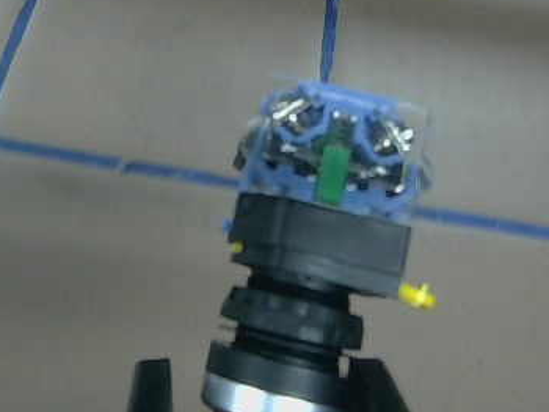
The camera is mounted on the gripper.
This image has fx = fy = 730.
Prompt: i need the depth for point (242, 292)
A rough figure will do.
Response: About 6 inches.

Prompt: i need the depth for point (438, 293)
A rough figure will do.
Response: About 19 inches.

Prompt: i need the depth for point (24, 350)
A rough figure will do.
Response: About 17 inches.

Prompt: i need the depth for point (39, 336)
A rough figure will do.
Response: About 17 inches.

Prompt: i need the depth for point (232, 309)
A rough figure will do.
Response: About 6 inches.

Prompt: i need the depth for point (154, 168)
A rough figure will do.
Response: About 20 inches.

